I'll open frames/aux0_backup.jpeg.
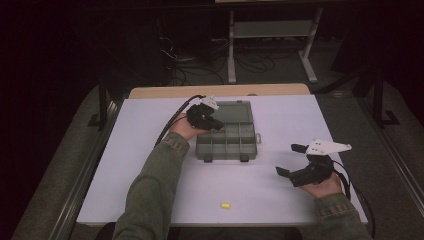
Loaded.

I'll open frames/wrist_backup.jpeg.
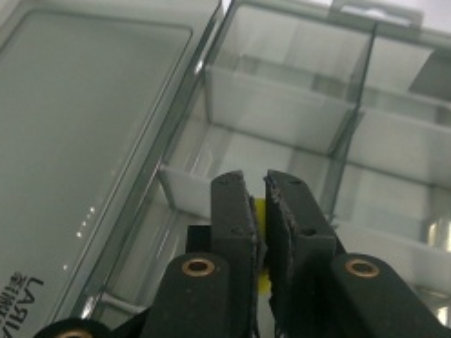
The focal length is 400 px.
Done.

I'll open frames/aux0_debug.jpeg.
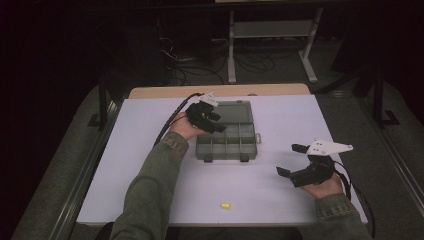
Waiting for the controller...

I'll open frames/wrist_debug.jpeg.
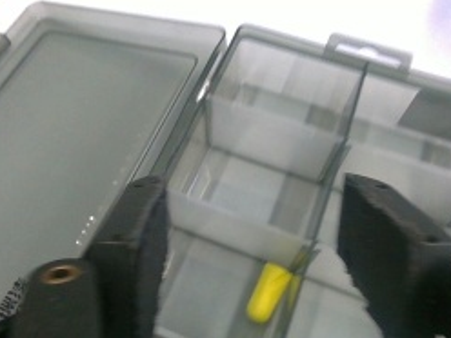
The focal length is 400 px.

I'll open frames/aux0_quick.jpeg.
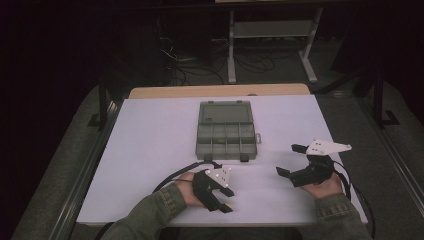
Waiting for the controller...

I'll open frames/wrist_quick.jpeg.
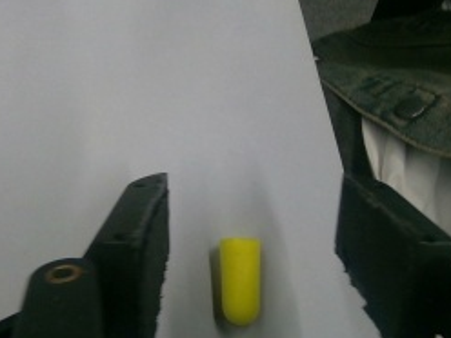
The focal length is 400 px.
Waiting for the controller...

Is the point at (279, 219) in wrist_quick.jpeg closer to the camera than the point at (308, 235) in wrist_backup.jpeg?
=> No.
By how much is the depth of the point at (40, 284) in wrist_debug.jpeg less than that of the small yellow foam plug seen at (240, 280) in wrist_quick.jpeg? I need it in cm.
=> 5.1 cm.
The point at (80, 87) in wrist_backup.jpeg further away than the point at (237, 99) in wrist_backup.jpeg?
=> Yes.
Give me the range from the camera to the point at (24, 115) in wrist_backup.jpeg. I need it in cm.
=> 20.5 cm.
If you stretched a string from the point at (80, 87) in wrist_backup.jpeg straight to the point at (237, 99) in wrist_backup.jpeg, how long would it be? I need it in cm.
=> 9.0 cm.
